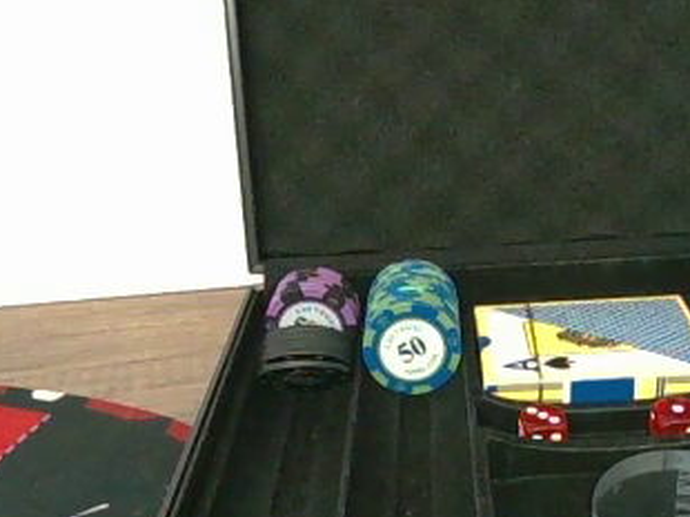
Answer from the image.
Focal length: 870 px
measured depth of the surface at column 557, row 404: 0.319 m
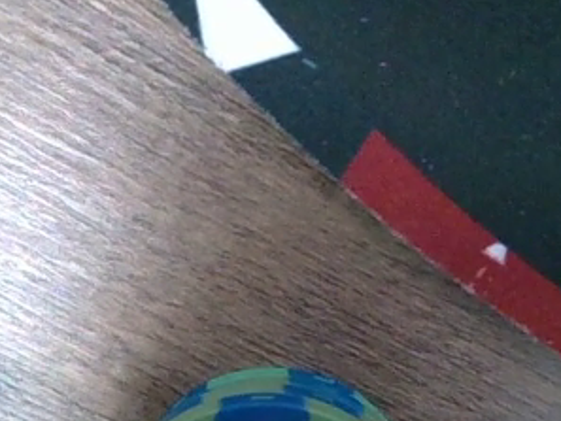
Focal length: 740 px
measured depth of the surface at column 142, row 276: 0.098 m
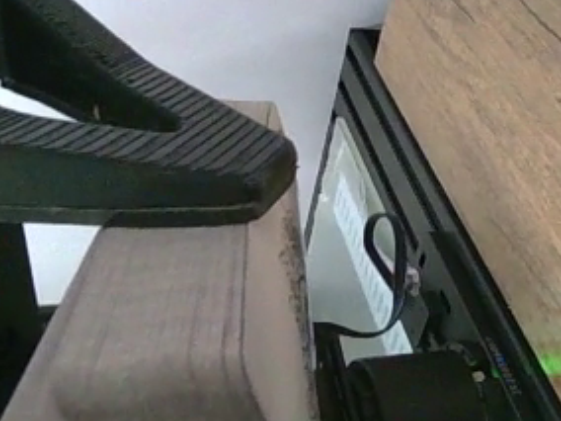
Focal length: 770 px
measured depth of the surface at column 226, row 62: 0.571 m
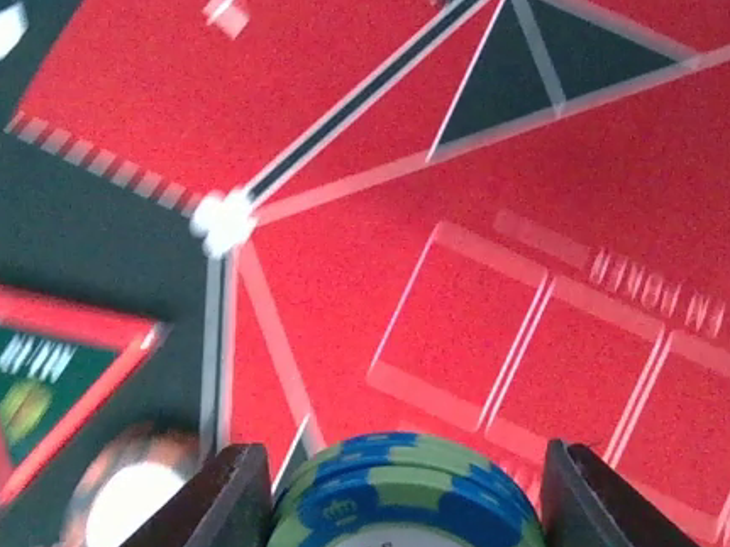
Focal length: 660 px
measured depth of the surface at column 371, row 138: 0.191 m
